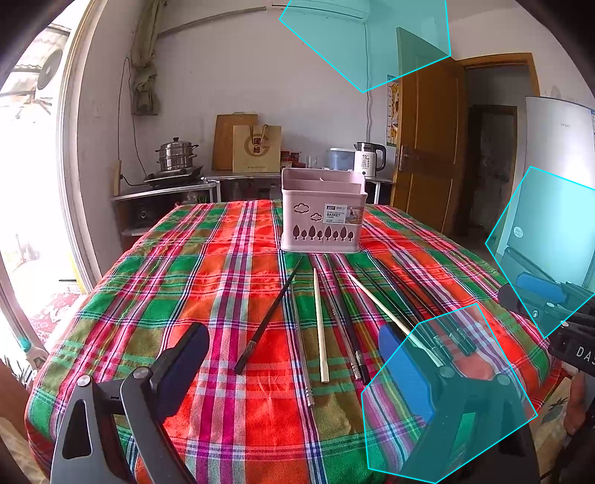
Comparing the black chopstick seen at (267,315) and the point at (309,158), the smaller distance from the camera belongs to the black chopstick seen at (267,315).
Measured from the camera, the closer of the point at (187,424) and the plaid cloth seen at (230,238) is the point at (187,424).
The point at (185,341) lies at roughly 0.085 metres from the camera.
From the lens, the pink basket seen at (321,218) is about 0.382 metres away.
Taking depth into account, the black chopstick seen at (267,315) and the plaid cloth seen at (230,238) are 0.237 metres apart.
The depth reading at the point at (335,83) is 1.376 metres.
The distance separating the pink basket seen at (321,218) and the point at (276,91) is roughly 1.559 metres.
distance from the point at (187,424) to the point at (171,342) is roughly 0.098 metres
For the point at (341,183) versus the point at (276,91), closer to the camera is the point at (341,183).
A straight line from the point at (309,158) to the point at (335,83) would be 0.708 metres long.
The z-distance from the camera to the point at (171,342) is 0.203 metres.
